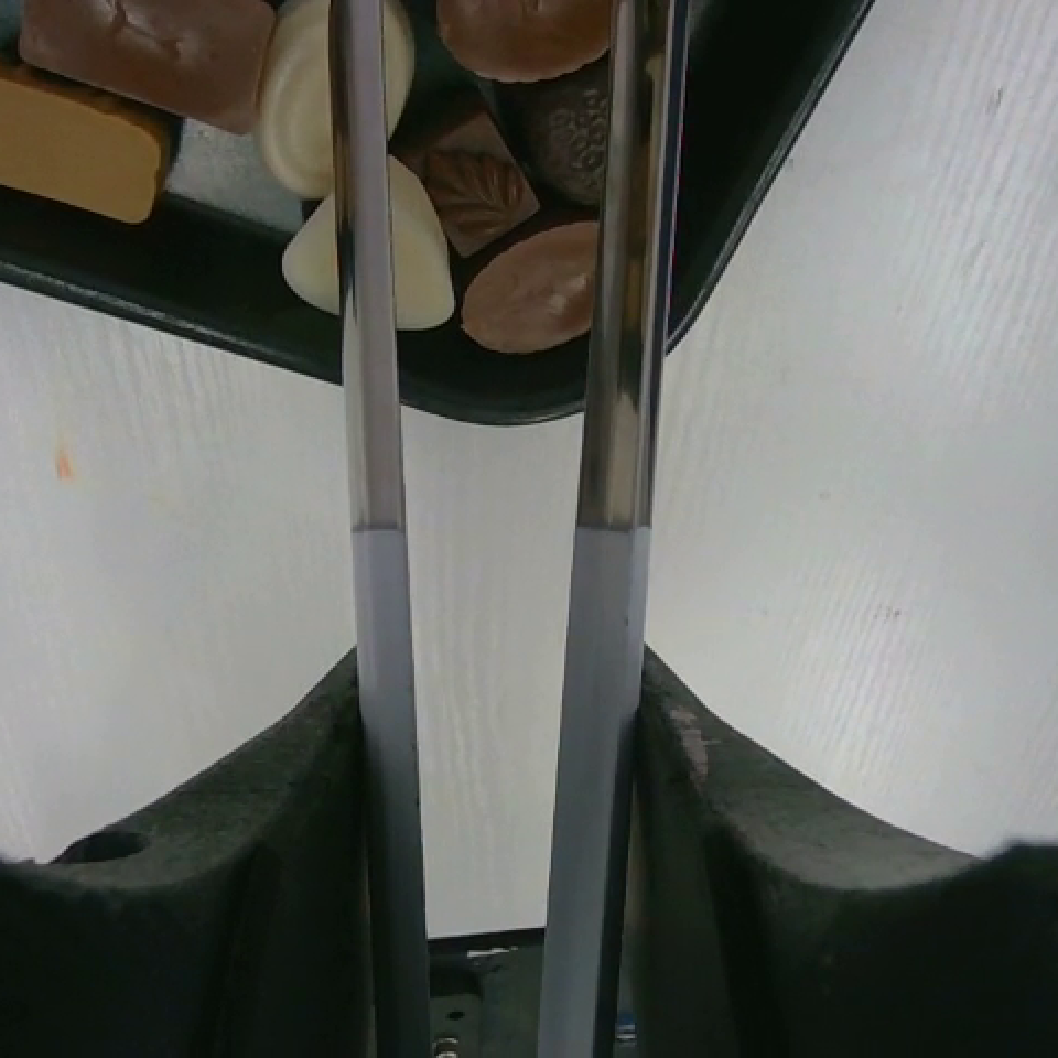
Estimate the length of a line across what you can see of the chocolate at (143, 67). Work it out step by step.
True size ≈ 3.4 cm
Opposite edges: (40, 67), (261, 67)
Apparent size = 261 − 40 = 221 px
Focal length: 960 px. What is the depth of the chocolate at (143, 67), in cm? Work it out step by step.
Depth = focal length × true size ÷ apparent size = 960 × 3.4 ÷ 221 = 14.8 cm
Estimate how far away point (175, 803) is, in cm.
8.5
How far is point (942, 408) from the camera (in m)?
0.23
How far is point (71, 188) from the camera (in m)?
0.16
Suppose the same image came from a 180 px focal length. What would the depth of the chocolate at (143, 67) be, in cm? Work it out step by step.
Depth = focal length × true size ÷ apparent size = 180 × 3.4 ÷ 221 = 2.8 cm
